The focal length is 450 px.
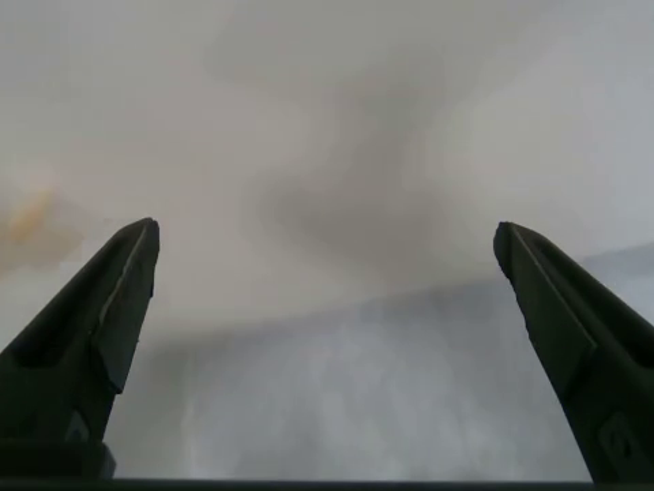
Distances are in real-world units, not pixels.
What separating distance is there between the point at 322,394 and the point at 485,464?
0.966 feet

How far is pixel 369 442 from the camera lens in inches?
29.73

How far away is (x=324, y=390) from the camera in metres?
0.823

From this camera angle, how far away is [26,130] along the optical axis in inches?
7.36

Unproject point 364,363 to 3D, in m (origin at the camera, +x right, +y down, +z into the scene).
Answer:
(0.065, 0.211, 0.798)

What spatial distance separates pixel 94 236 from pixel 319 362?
2.012ft

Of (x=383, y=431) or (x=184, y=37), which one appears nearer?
(x=184, y=37)

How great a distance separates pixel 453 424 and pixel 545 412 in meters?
0.133

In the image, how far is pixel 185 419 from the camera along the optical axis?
0.895 metres

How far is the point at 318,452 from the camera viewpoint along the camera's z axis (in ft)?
2.617

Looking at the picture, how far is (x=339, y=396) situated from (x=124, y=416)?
1.277ft

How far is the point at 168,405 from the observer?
86.6cm

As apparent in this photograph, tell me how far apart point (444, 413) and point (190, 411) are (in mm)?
518

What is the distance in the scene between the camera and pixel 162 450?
0.834 metres

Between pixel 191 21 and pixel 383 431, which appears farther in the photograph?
pixel 383 431

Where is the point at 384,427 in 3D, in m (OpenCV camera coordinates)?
(0.096, 0.305, 0.750)

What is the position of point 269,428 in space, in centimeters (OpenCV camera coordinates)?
(-11.4, 35.9, 86.2)

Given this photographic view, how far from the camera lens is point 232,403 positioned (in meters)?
0.919

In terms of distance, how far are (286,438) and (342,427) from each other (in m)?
0.124

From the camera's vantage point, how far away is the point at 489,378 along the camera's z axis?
2.259 feet
